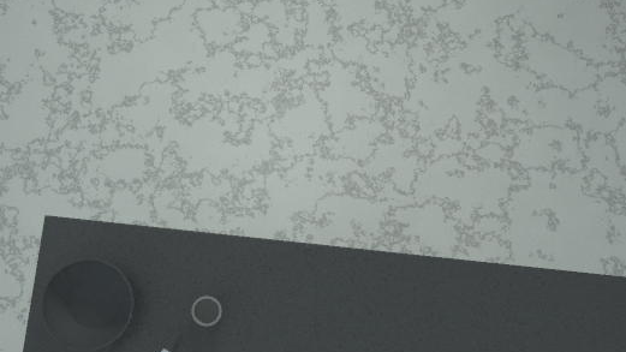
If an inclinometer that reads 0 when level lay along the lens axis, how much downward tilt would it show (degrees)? 76
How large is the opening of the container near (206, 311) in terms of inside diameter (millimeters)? 35
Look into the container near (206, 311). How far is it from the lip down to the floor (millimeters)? 22
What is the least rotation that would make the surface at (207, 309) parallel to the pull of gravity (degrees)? 89
